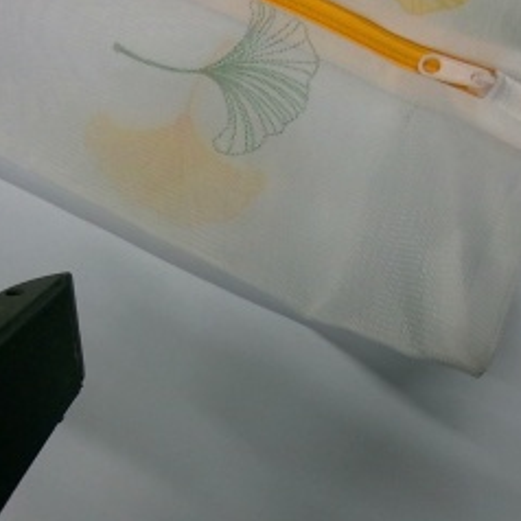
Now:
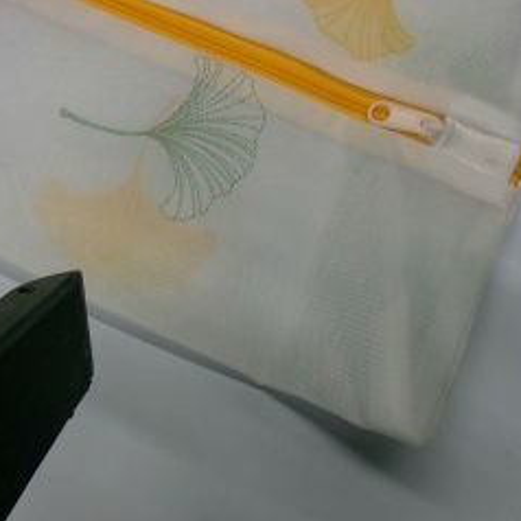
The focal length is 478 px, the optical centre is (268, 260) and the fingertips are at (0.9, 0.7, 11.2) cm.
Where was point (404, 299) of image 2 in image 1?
[455, 240]
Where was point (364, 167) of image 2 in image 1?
[414, 115]
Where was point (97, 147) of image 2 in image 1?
[150, 82]
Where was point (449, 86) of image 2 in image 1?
[500, 41]
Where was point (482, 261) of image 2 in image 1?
out of view
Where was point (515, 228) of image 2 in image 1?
out of view
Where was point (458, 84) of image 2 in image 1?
[509, 39]
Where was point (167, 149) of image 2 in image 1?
[221, 87]
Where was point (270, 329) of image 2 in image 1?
[320, 264]
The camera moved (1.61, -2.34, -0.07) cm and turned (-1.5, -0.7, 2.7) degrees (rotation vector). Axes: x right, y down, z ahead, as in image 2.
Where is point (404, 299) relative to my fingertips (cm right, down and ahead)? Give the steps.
In image 1: (455, 240)
Lens distortion: small
With the camera's turn undone = (455, 240) rotated by (1.5, 0.7, -2.7) degrees = (461, 218)
Shift in y = 218 - 299 = -81 px
Pixels from centre = 218 - 260 = -42 px
Depth = (focal length · move down - pixels from centre · move ahead) / shift = (478 · (-2.34) - (-42) · (-0.07)) / (-81) = (-1118.52 - 2.94) / (-81) = -1121.46 / (-81) = 13.8 cm
Right of the camera = (x - centre x) · depth / focal length = (404 - 268) · 13.8 / 478 = 3.9 cm
Down from the camera = (y - centre y) · depth / focal length = (299 - 260) · 13.8 / 478 = 1.1 cm
From the fingertips = (right, down, depth) - fingertips = (3.9, 1.1, 13.8) - (0.9, 0.7, 11.2) = (3.0, 0.4, 2.6) cm
Is that point where the fingertips would close? no
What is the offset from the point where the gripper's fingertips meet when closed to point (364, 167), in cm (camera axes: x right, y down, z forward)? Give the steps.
In image 1: (414, 115)
Lens distortion: small
With the camera's turn undone = (414, 115) rotated by (1.5, 0.7, -2.7) degrees = (414, 94)
Shift in y = 94 - 167 = -73 px
Pixels from centre = 94 - 260 = -166 px
Depth = (focal length · move down - pixels from centre · move ahead) / shift = (478 · (-2.34) - (-166) · (-0.07)) / (-73) = (-1118.52 - 11.62) / (-73) = -1130.14 / (-73) = 15.5 cm
Right of the camera = (x - centre x) · depth / focal length = (364 - 268) · 15.5 / 478 = 3.1 cm
Down from the camera = (y - centre y) · depth / focal length = (167 - 260) · 15.5 / 478 = -3.0 cm
From the fingertips = (right, down, depth) - fingertips = (3.1, -3.0, 15.5) - (0.9, 0.7, 11.2) = (2.2, -3.7, 4.3) cm
Is that point where the fingertips would close? no
